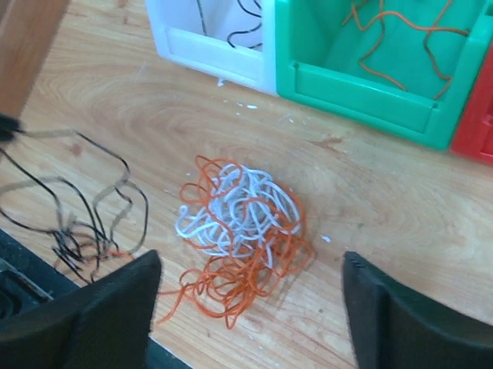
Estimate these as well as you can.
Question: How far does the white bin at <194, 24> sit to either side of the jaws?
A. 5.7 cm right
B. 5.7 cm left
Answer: B. 5.7 cm left

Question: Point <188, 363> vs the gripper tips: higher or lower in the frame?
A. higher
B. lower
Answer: B. lower

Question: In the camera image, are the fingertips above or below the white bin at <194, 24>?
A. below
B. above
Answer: A. below

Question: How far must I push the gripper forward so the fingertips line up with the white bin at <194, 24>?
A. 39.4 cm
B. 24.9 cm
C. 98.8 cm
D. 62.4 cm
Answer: B. 24.9 cm

